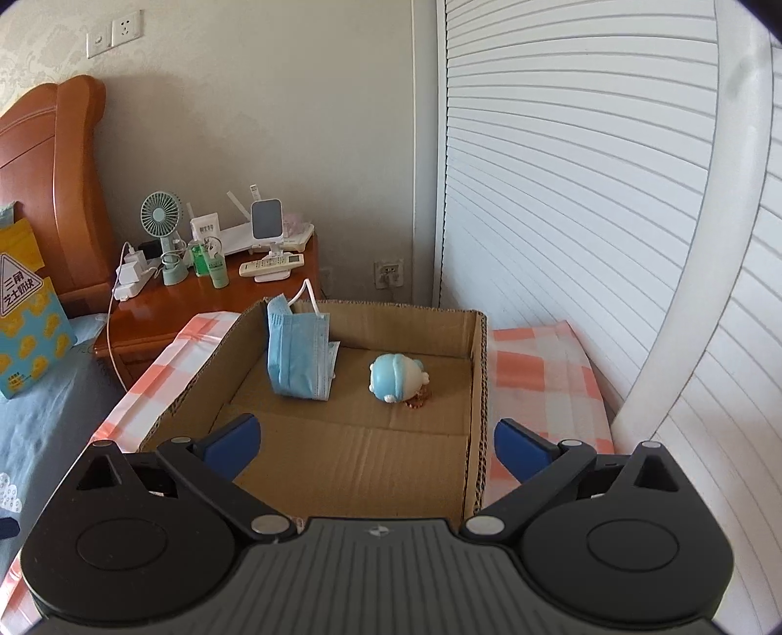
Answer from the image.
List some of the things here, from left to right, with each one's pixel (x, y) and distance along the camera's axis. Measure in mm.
- white power strip: [122, 292], 673 mm
- brown wooden nightstand: [141, 326], 603 mm
- green portable fan: [161, 213], 650 mm
- green bottle: [201, 267], 720 mm
- green bottle: [213, 256], 652 mm
- white smartwatch stand: [276, 250], 752 mm
- white remote control: [287, 262], 709 mm
- blue face mask: [301, 361], 340 mm
- cardboard box: [353, 453], 302 mm
- white wall socket: [387, 274], 1063 mm
- blue and white toy: [395, 378], 325 mm

